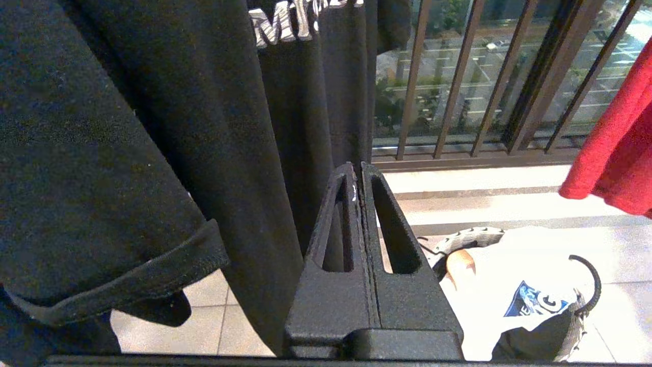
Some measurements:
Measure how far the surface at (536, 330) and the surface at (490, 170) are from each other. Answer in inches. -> 28.1 in
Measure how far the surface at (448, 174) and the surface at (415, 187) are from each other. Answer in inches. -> 6.0 in
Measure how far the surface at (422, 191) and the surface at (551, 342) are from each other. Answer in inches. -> 24.7 in
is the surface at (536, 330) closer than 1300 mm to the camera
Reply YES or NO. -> YES
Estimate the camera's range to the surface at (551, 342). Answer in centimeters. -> 70.3 cm
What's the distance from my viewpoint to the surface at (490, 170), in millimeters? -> 1286 mm
